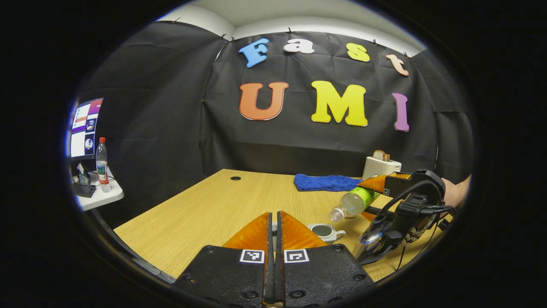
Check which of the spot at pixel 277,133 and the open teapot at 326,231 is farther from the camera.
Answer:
It would be the spot at pixel 277,133.
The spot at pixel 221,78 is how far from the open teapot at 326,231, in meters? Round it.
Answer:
1.09 m
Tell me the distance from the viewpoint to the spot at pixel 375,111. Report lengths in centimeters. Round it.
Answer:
I'd say 62 cm.
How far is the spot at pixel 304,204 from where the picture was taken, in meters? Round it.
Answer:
That's 0.43 m.
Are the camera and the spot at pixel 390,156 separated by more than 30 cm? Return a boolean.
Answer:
true
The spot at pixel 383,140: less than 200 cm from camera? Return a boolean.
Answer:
true
